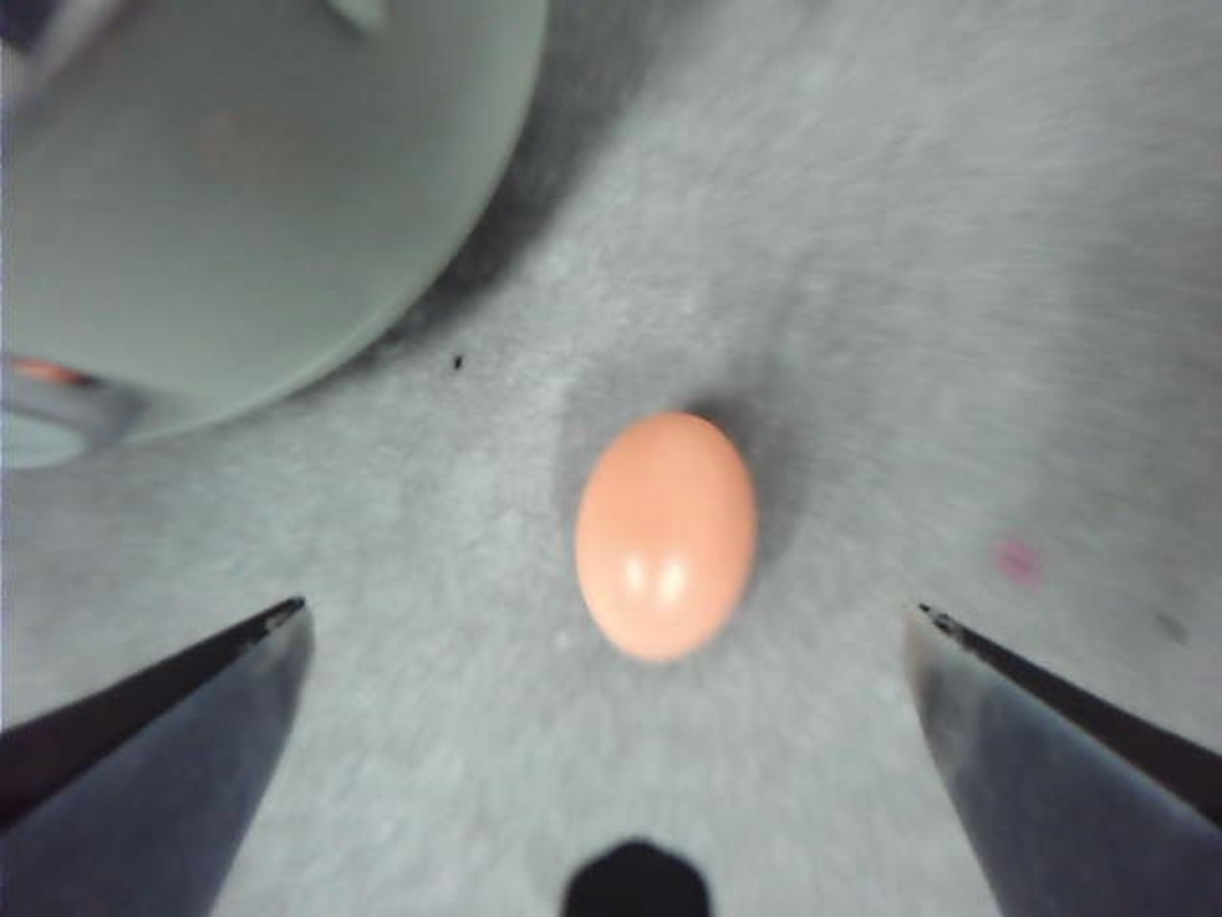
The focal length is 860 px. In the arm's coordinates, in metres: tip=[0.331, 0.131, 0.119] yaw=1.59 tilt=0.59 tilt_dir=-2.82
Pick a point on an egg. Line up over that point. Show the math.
Egg: at (663, 545)
Where the gripper would land: (679, 623)
Error right in the image ≈ -0.003 m
Error up in the image ≈ 0.017 m
Image right, in the arm's axes = (cos(yaw), sin(yaw)) = (cos(1.59), sin(1.59)) = (-0.019, 1.000)
Image up, in the arm's axes = (-sin(yaw), cos(yaw)) = (-1.000, -0.019)
Move = error right × image right + error up × image up = -0.003 × (-0.019, 1.000) + 0.017 × (-1.000, -0.019) = (-0.017, -0.003) m
New position = tip + move = (0.331, 0.131) + (-0.017, -0.003) = (0.314, 0.128) m
Length of the move = √((-0.017)² + (-0.003)²) = 0.017 m
Lined up before the move (within 0.02 m)? 0.017 < 0.02, so yes
